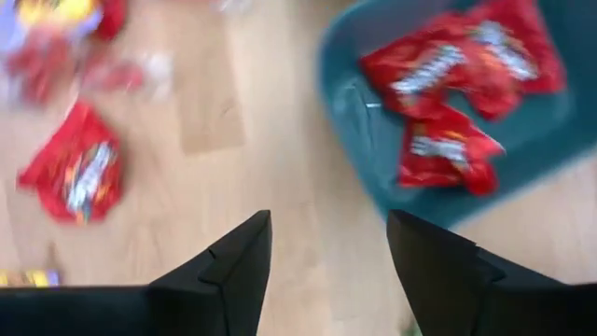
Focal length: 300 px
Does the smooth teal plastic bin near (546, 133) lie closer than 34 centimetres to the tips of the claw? Yes.
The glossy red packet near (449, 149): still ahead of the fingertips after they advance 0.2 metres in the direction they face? No.
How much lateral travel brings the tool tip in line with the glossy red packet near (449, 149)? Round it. 9 centimetres to the right.
